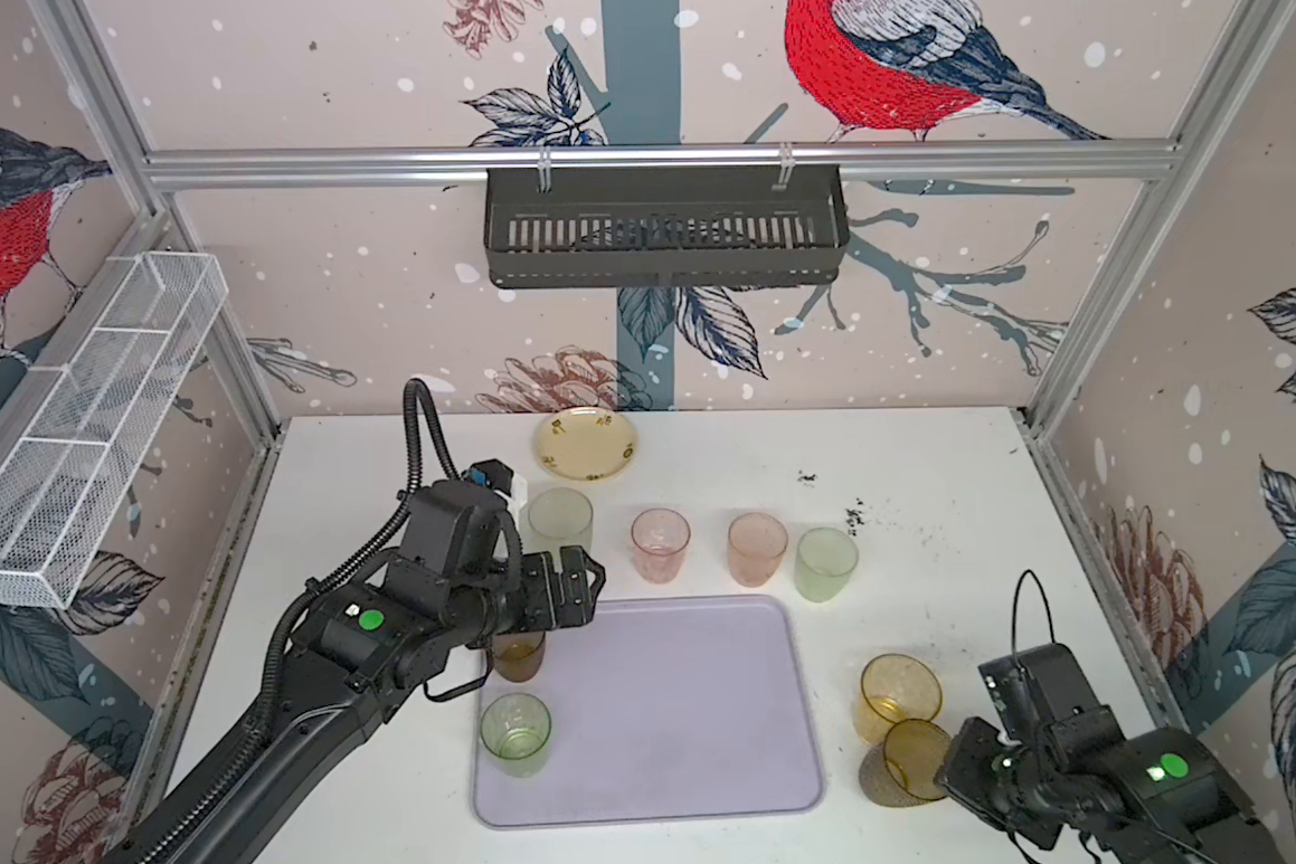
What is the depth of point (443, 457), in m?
0.67
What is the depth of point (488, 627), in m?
0.63
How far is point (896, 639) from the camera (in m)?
0.99
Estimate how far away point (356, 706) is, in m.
0.48
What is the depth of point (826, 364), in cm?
120.9
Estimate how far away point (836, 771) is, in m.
0.89
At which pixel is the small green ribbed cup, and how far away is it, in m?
(514, 725), 0.907 m
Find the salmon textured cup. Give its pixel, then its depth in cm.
(757, 540), 99.8 cm
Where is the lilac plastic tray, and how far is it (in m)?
(699, 708), 0.937 m
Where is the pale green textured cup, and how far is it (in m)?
(828, 554), 0.997 m
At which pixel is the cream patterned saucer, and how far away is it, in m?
(579, 444), 1.193 m
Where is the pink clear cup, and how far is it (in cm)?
(661, 534), 104.7 cm
